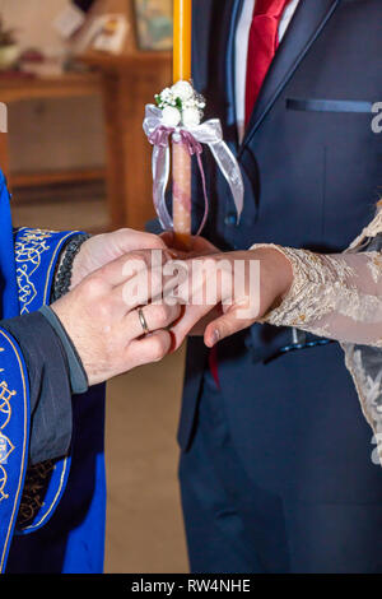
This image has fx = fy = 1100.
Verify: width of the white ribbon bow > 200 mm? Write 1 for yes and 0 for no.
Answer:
0
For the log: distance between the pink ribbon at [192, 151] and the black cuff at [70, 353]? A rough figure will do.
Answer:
214 mm.
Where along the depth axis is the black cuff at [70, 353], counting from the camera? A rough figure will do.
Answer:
979 mm.
